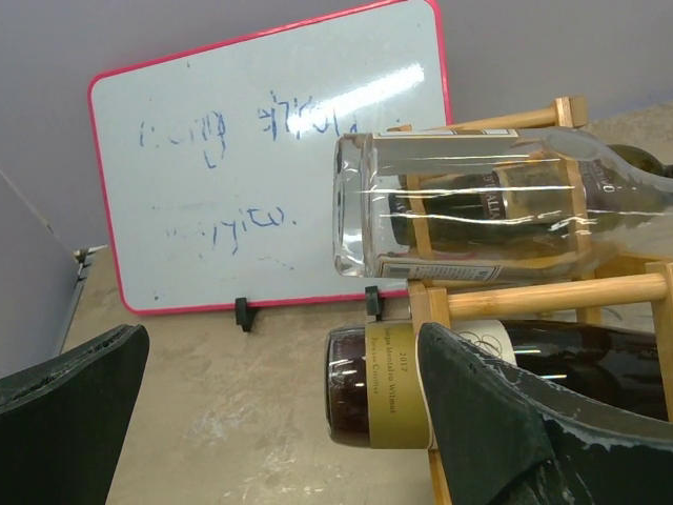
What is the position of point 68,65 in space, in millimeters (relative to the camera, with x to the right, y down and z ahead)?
(-324, -226, 523)

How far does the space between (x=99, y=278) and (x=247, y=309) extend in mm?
286

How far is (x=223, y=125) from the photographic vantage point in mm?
501

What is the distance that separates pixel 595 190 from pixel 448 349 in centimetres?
17.2

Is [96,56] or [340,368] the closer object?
[340,368]

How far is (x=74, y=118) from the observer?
22.32 inches

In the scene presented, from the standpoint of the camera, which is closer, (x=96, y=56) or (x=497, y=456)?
(x=497, y=456)

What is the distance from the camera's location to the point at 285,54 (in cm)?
47.8

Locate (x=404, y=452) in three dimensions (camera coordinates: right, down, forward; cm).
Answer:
(5.9, 17.7, 40.0)

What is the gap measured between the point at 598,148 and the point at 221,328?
425 millimetres

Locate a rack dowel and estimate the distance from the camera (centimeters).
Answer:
[556,295], 21.5 centimeters

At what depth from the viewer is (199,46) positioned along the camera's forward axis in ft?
1.757

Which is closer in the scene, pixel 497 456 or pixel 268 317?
pixel 497 456

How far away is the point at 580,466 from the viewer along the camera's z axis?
0.216ft

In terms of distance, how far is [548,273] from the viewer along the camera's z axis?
26.1cm

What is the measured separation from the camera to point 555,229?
0.244m

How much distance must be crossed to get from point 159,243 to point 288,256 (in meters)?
0.164

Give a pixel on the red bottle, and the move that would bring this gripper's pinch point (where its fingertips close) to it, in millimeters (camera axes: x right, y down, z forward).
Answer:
(378, 384), offset (41, 46, 102)

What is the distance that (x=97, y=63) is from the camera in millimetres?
527
